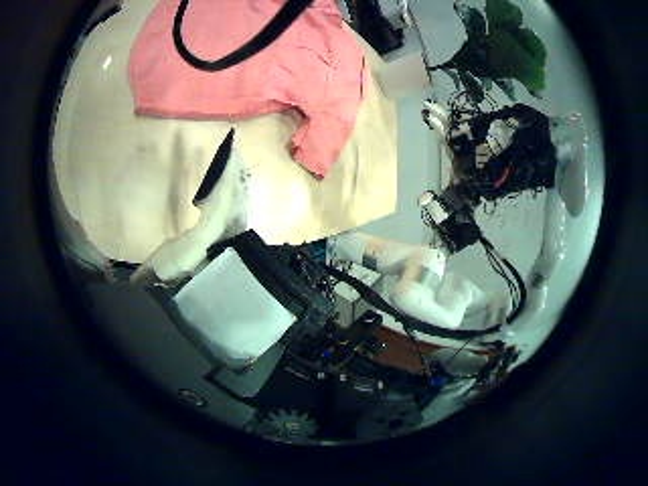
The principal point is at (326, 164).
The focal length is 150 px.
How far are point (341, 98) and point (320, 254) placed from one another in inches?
18.63

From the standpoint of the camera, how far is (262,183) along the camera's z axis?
0.272 meters

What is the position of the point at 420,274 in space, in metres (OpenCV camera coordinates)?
(0.190, 0.224, 0.235)

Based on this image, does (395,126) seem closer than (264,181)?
No

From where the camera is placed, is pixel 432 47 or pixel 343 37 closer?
pixel 343 37

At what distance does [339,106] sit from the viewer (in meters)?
0.420

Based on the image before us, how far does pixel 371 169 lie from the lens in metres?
0.533

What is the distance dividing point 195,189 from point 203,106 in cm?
13.4

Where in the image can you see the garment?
[244, 61]

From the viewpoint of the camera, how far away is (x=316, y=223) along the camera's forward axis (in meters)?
0.360

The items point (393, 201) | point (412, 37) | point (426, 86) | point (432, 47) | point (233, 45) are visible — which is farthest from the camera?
point (412, 37)

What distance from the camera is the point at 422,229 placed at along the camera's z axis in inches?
37.42

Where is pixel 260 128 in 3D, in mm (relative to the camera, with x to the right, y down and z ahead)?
(-124, -66, 269)

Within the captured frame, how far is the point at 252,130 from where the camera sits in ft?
0.850

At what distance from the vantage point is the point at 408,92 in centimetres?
56.8

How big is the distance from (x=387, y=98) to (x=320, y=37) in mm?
421

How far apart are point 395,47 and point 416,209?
1.445 m

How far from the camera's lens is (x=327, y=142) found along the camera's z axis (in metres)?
0.386
